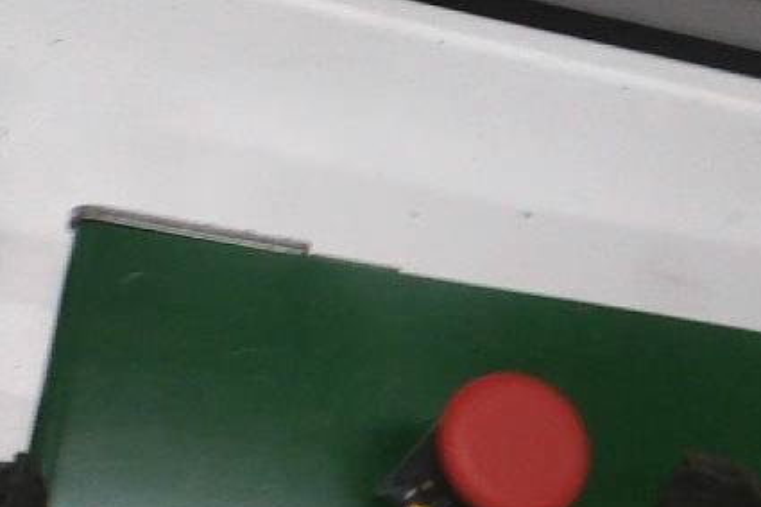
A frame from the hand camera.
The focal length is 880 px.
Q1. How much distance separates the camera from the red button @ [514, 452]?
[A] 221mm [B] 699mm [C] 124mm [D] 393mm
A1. [A]

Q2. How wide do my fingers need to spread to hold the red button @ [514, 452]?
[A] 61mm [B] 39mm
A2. [B]

